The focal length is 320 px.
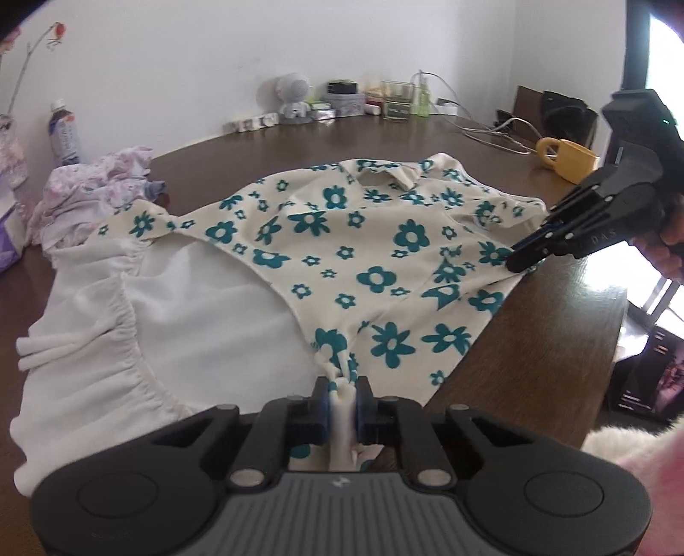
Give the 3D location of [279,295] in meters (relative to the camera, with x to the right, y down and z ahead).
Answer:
(-0.044, -0.010, 0.220)

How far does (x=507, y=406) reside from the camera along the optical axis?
16.6 cm

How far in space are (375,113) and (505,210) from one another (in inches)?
25.65

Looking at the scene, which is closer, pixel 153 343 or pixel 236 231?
pixel 153 343

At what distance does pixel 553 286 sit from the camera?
0.811 ft

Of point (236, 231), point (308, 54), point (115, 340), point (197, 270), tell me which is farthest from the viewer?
point (308, 54)

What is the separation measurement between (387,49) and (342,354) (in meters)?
1.011

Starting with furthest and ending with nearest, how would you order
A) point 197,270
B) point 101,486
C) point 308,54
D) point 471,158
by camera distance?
1. point 308,54
2. point 471,158
3. point 197,270
4. point 101,486

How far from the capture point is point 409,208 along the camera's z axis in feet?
0.932

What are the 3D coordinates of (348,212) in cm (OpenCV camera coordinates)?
(0.6, -8.7, 27.5)

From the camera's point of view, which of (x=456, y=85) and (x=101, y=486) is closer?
(x=101, y=486)

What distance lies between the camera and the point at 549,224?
0.234 metres

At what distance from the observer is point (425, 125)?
692 millimetres

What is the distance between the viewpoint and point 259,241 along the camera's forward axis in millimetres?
271

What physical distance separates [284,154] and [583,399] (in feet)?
1.719

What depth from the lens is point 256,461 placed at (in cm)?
6.5

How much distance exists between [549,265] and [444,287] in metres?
0.145

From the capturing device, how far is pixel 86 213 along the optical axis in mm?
293

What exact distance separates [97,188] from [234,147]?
0.303 m

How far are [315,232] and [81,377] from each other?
0.225 meters

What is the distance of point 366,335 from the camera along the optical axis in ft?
0.654

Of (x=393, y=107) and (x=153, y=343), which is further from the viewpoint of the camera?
(x=393, y=107)

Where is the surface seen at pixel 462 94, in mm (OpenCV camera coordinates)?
(507, -899, 1036)
